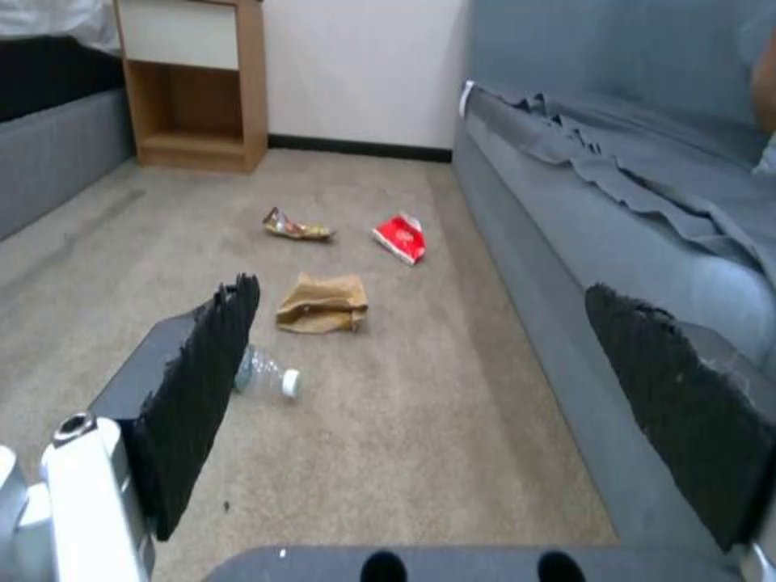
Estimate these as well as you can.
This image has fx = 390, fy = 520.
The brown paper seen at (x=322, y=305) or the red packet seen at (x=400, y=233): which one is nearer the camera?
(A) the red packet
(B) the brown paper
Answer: B
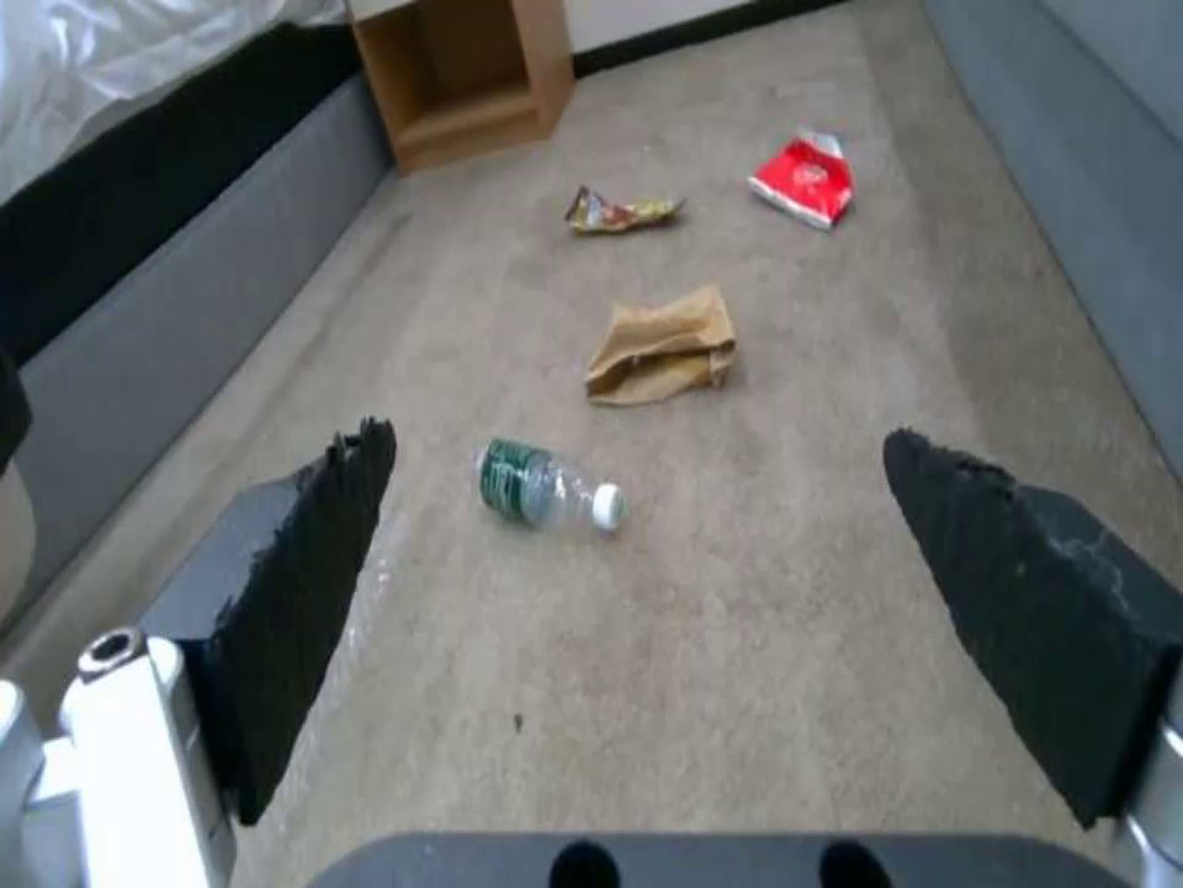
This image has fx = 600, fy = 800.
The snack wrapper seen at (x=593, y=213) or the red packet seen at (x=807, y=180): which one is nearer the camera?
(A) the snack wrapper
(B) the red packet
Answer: B
